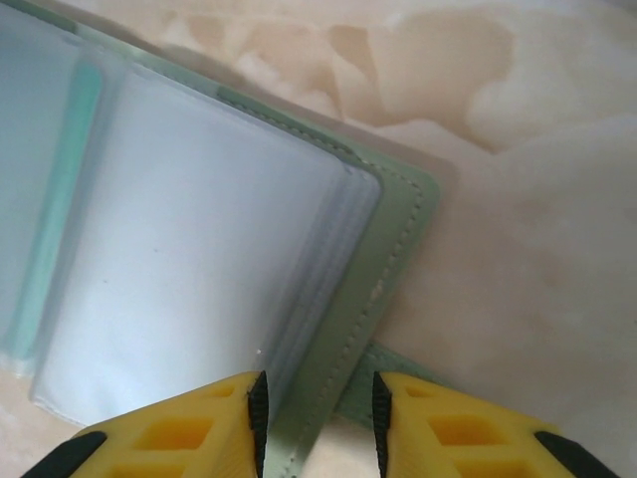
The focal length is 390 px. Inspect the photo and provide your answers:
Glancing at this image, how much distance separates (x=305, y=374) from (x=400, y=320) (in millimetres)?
29

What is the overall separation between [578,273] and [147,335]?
106 millimetres

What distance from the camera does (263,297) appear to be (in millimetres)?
99

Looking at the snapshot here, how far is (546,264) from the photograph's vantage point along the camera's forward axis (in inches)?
3.31

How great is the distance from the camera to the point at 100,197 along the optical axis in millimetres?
101

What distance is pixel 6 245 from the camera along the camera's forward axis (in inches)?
4.40

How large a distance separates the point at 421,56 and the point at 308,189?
1.52 inches

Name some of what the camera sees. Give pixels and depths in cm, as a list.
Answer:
- teal strip (60, 219): 10.5 cm

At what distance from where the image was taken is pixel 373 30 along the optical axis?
8.6 cm

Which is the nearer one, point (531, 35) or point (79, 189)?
point (531, 35)

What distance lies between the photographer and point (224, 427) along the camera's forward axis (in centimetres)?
6.6

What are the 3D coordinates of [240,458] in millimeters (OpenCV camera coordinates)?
(-15, 41, 74)

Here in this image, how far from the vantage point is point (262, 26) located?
0.092 m

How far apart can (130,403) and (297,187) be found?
0.080 m

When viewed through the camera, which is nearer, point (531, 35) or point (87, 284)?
point (531, 35)

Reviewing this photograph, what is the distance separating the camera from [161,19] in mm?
99

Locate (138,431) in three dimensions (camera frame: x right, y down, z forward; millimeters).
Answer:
(-30, 32, 65)
